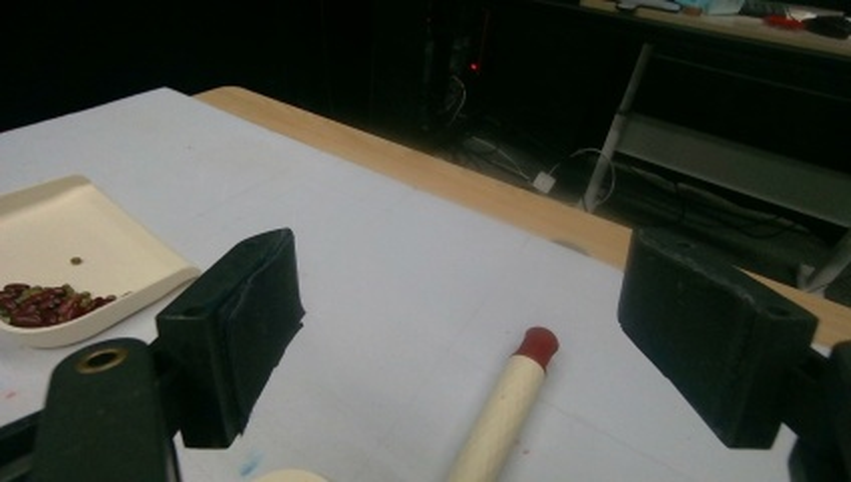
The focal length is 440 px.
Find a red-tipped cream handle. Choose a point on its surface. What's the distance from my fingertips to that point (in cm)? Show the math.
Where the fingertips would meet: pixel (459, 266), depth ≈ 11.2 cm
Red-tipped cream handle: pixel (506, 402), depth ≈ 22.8 cm
Forward = object depth - fingertip depth = 22.8 - 11.2 = 11.6 cm
Right of the fingertips ≈ 3.4 cm
Down from the fingertips ≈ 7.8 cm
Total distance = sqrt(forward^2 + right^2 + down^2) = sqrt(11.6^2 + 3.4^2 + 7.8^2) = 14.4 cm
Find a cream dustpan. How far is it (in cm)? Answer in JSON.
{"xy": [63, 229], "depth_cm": 33.7}
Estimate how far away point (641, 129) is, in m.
1.463
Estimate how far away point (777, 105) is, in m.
1.250
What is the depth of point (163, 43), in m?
0.981
